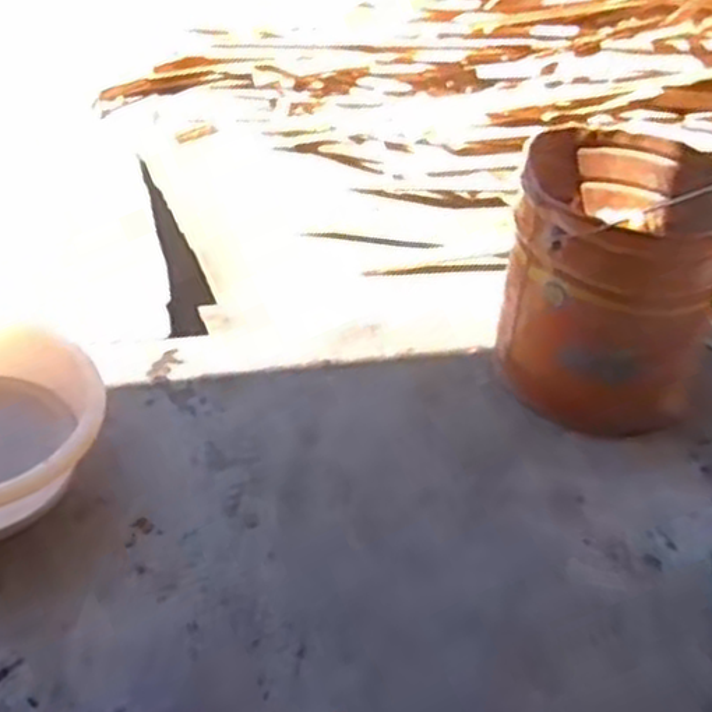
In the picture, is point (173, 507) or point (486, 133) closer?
point (173, 507)

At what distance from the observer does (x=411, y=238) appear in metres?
2.699

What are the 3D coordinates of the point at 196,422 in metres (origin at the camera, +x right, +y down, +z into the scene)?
(-0.240, 0.097, 1.475)

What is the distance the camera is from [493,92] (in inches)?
107.17

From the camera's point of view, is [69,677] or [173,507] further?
[173,507]

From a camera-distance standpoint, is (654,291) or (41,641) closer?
(41,641)

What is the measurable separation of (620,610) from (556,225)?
0.468 metres

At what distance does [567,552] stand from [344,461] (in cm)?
30.7

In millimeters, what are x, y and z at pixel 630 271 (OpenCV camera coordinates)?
(350, -115, 1326)

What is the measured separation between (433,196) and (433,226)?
95 millimetres

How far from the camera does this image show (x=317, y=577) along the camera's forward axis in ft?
4.125

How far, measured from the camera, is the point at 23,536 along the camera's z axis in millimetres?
1288

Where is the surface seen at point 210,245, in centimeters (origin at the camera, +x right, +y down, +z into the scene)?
(-39.2, -29.7, 260.0)

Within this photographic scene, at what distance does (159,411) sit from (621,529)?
0.653 meters

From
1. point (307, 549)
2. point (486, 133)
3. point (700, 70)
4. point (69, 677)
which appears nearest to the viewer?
point (69, 677)

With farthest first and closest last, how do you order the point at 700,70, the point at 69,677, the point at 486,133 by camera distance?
the point at 486,133 → the point at 700,70 → the point at 69,677

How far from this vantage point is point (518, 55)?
9.087 feet

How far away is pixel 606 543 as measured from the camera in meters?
1.304

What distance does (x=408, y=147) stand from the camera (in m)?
2.868

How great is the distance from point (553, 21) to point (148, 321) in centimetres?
160.9

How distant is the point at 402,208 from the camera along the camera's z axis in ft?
9.025

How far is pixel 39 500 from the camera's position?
1193 millimetres

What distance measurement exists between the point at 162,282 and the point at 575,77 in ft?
4.495
